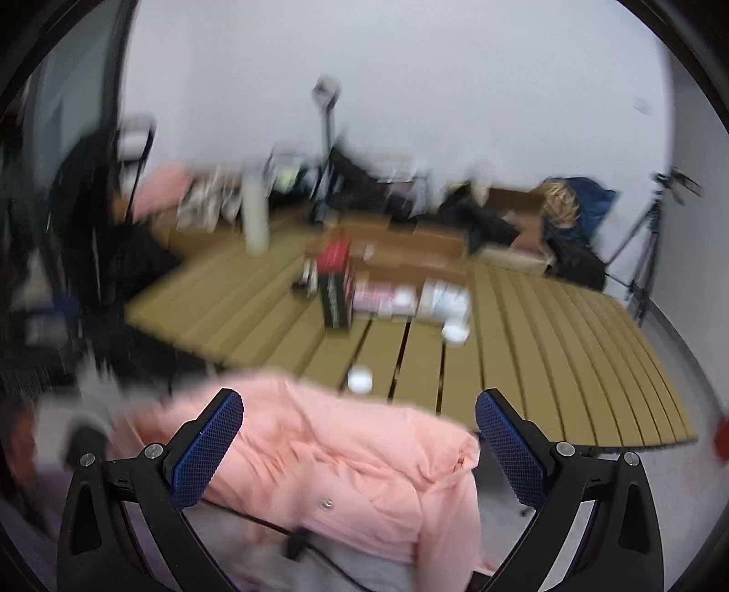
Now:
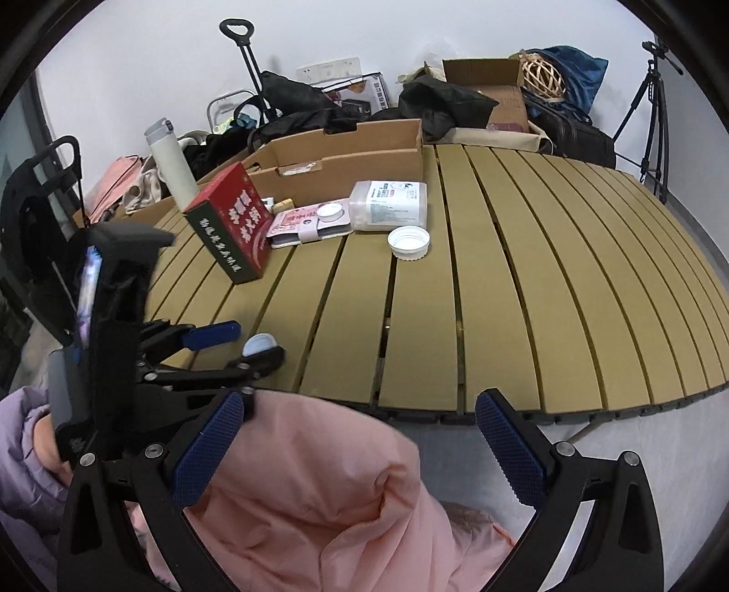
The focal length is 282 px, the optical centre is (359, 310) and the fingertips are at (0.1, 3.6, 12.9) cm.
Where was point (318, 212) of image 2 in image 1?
[393, 301]
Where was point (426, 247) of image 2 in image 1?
[464, 340]
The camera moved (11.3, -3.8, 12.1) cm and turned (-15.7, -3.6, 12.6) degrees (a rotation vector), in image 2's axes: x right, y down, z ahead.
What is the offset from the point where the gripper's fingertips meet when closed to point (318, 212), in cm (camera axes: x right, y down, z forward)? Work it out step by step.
Same point in image 1: (393, 301)
Lens distortion: small
Without the rotation = (393, 301) rotated by (15.7, 3.6, -12.6) degrees = (402, 211)
Parallax in x = 402 - 318 = 84 px
Pixels from centre = 402 - 359 = 43 px
Depth = (focal length * move right - pixels from centre * move ahead) / parallax = (282 * 11.3 - 43 * 12.1) / 84 = (3186.6 - 520.3) / 84 = 2666.3 / 84 = 31.7 cm
Right of the camera: about -4.9 cm
Down from the camera: about -11.6 cm
Offset = (right, down, depth) - fingertips = (-4.9, -11.6, 31.7) - (0.1, 3.6, 12.9) = (-5.0, -15.2, 18.8) cm
Would closing now pinch that exact spot? no
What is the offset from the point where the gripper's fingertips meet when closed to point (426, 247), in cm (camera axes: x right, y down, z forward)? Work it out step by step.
Same point in image 1: (464, 340)
Lens distortion: too large to triangulate
Depth: about 26.2 cm
Right of the camera: about 6.4 cm
Down from the camera: about -6.1 cm
Offset = (right, down, depth) - fingertips = (6.4, -6.1, 26.2) - (0.1, 3.6, 12.9) = (6.3, -9.7, 13.3) cm
Would closing now pinch that exact spot? no
